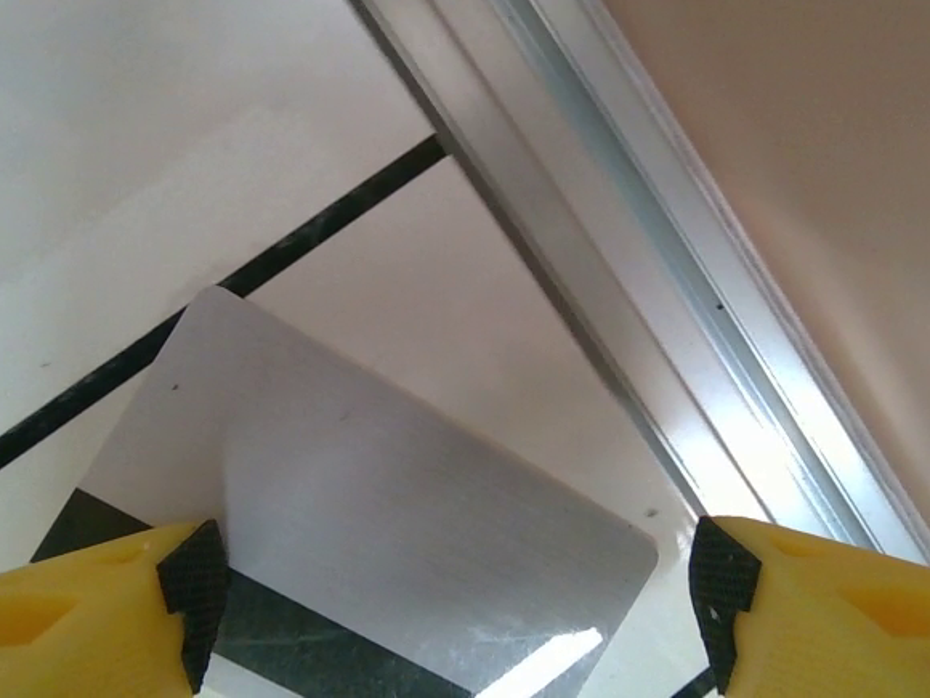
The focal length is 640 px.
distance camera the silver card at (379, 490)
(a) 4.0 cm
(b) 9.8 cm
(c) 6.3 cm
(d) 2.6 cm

b

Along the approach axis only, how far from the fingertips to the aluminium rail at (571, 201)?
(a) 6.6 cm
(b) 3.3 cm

b

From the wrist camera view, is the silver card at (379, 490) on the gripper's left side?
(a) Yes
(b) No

a

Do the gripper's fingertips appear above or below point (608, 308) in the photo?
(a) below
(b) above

a

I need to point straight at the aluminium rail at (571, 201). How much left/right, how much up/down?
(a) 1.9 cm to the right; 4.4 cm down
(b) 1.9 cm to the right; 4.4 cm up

b

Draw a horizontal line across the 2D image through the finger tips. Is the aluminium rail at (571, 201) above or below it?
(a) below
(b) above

b

